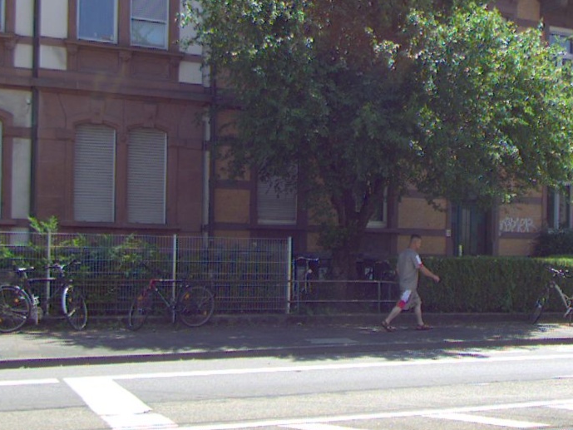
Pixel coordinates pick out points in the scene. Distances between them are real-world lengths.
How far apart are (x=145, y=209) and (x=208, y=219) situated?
1.48 metres

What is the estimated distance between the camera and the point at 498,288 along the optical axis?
16.1m

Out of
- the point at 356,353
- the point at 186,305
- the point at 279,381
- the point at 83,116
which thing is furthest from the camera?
the point at 83,116

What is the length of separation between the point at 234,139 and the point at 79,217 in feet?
14.3

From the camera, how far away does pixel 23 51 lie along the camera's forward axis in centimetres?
1748

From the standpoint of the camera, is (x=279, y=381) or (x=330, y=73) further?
(x=330, y=73)

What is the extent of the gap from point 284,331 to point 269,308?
5.74ft

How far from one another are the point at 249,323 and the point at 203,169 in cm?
601

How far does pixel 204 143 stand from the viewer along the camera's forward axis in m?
16.7

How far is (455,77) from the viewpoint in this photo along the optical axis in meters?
13.9

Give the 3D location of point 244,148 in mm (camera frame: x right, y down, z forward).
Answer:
(-730, -1096, 14128)

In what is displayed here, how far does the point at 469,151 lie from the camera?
14117 millimetres

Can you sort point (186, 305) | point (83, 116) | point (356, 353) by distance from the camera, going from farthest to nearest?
1. point (83, 116)
2. point (186, 305)
3. point (356, 353)

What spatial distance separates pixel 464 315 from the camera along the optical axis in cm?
1579

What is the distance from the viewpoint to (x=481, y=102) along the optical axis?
13.6 meters

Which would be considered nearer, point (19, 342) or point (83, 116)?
point (19, 342)

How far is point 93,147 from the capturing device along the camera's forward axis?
59.2 feet

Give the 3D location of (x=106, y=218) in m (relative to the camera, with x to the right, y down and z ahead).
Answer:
(-3.95, 0.08, 18.02)

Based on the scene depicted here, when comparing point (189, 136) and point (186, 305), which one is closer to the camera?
point (186, 305)

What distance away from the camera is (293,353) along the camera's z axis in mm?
11091

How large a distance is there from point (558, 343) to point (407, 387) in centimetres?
499

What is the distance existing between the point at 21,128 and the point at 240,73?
6.00 meters

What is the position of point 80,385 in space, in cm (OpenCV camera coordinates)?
(-213, 170, 842)
